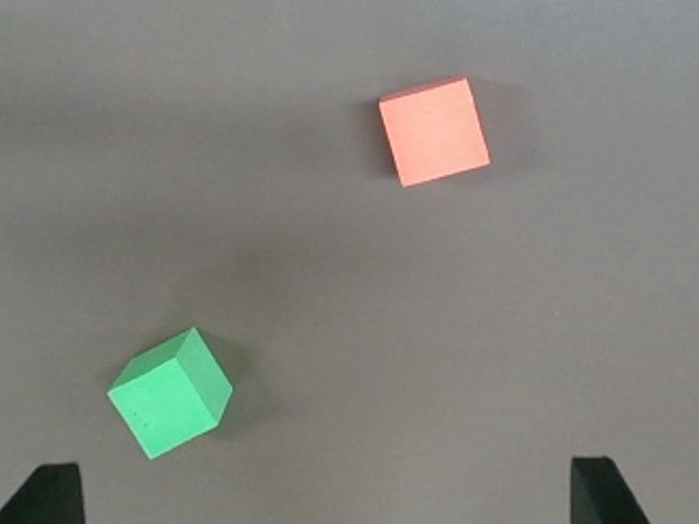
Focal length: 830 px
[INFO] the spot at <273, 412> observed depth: 68.4 centimetres.
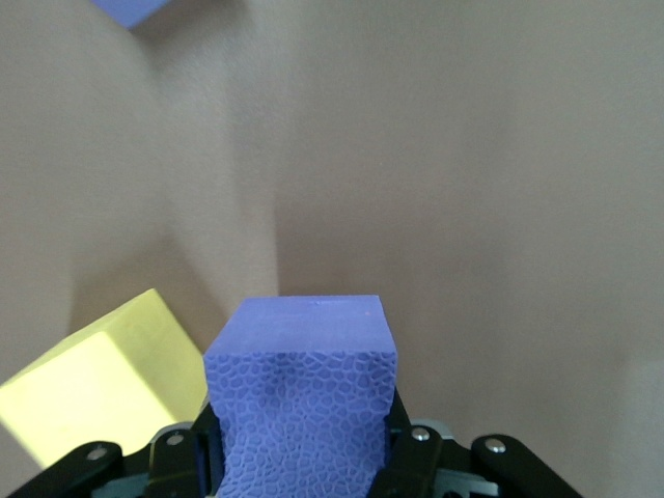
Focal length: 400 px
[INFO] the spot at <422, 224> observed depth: 22.6 centimetres.
